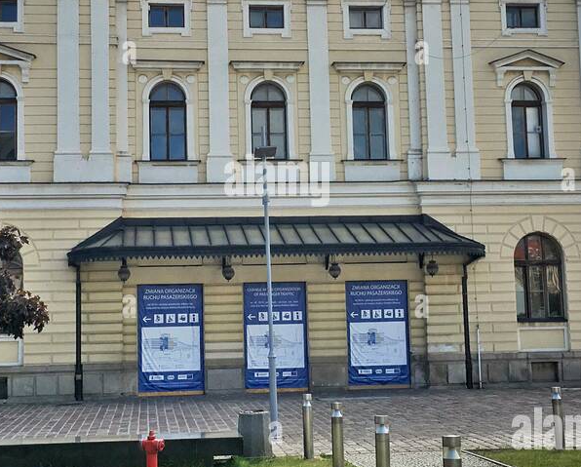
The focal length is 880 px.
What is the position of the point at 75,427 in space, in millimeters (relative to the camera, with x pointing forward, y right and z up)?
(19028, -4635, -4179)

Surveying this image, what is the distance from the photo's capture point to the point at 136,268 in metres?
25.3

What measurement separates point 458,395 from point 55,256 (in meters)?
12.0

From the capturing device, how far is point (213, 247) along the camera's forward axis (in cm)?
2390

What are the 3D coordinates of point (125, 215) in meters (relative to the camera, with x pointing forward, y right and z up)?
(25.97, -4.87, 0.52)

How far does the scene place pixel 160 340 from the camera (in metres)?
25.5

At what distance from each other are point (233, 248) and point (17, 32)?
9347 mm

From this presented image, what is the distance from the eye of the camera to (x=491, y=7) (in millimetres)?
28076

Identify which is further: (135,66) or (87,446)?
(135,66)

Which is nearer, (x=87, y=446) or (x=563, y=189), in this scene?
(x=87, y=446)

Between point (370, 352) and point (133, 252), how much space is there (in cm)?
781

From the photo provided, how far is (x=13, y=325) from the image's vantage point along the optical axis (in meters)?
12.1

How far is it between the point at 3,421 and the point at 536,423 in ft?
38.9

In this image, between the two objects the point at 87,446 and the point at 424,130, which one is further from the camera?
the point at 424,130

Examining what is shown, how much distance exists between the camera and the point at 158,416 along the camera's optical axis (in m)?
20.6

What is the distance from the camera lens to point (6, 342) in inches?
977

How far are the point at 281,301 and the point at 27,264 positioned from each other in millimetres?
7384

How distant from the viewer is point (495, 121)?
27732mm

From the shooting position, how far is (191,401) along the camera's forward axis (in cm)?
2439

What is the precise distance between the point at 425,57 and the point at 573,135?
532cm

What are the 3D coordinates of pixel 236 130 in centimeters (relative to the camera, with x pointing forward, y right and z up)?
(2676, -164, 313)
